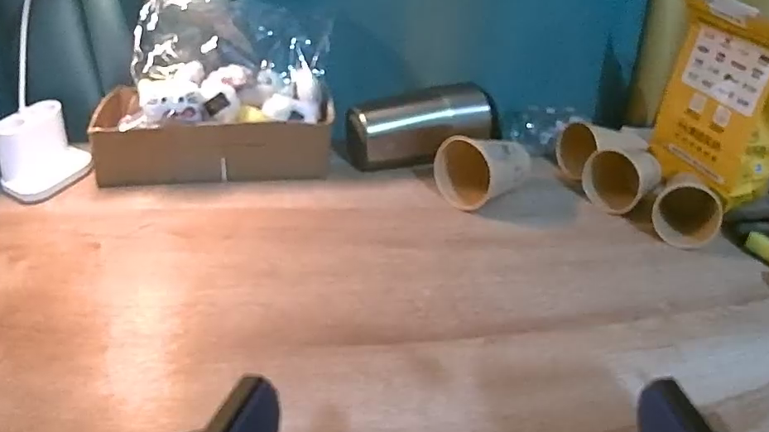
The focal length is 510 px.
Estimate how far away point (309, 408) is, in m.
0.284
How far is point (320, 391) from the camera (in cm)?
29.6
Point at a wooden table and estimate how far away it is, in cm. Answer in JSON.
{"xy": [292, 312], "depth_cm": 34.8}
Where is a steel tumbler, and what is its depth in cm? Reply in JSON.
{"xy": [425, 126], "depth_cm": 53.2}
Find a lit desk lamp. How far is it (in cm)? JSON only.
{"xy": [44, 130], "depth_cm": 39.5}
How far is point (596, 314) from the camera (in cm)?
39.8
